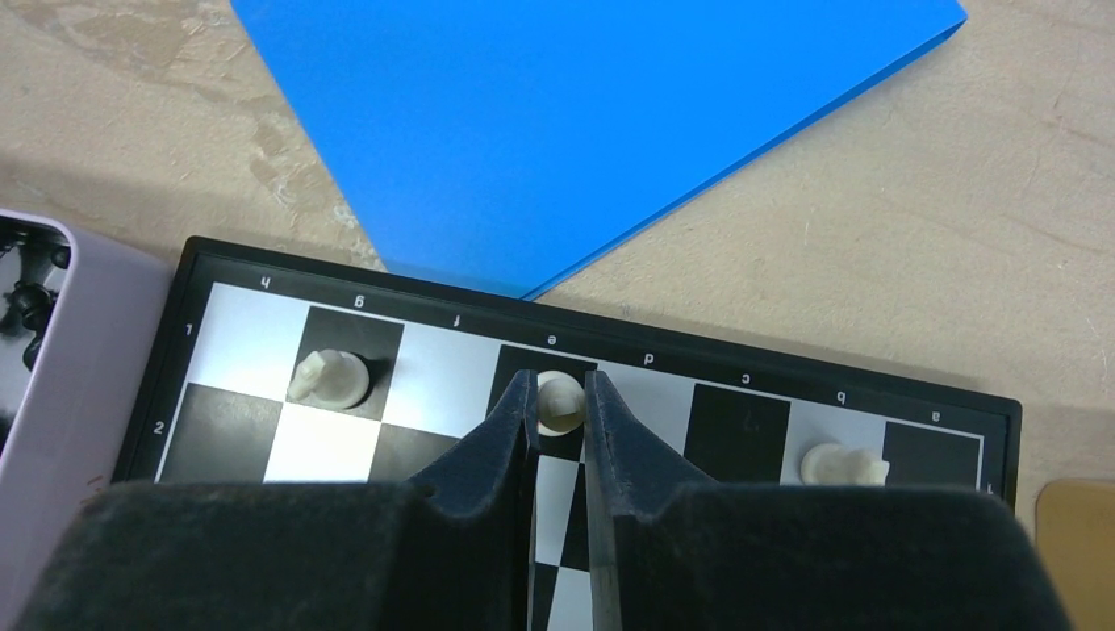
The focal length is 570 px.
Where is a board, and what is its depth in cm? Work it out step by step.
Position in the image: (740, 404)
Edges: (152, 359), (901, 378)
Span in the image = sqrt((901 - 152)**2 + (378 - 359)**2) = 749 px
Real span ~ 24.1 cm
Distance = focal length * real span / span in the image = 570 * 24.1 / 749 = 18.3 cm
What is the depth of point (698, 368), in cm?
18.3
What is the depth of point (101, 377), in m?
0.164
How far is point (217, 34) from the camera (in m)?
0.215
